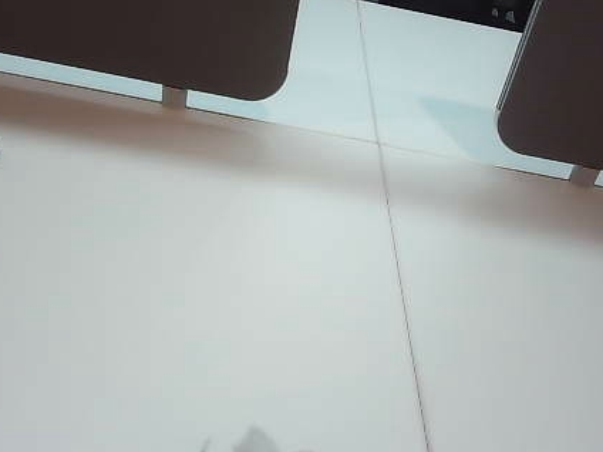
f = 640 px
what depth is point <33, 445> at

264mm.

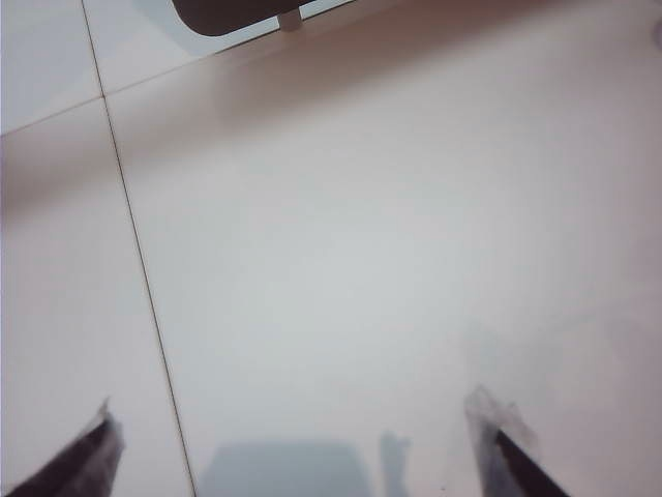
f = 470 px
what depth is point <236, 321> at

311mm.

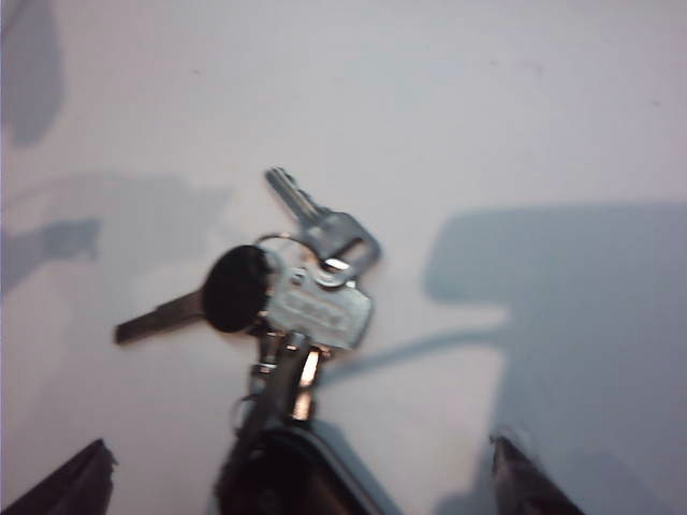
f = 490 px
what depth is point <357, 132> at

151mm.

